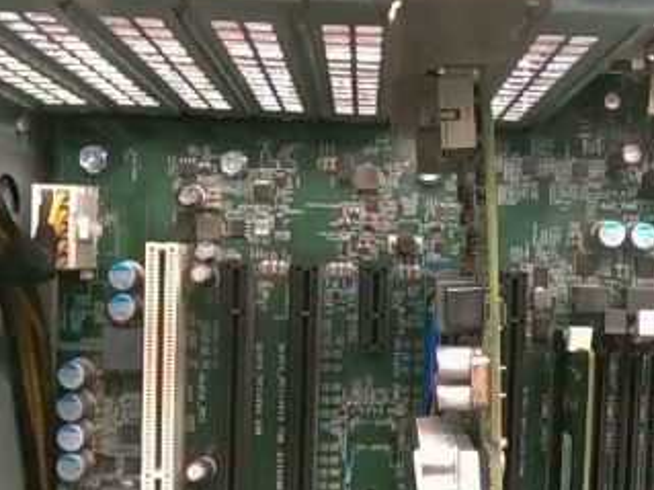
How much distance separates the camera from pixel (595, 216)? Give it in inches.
about 9.5 inches
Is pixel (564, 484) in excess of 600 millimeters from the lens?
no
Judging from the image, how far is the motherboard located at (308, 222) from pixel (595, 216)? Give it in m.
about 0.088 meters
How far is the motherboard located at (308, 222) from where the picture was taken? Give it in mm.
about 247 millimeters
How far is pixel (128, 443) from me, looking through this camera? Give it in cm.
about 24.7 centimeters
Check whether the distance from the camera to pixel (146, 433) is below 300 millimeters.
yes
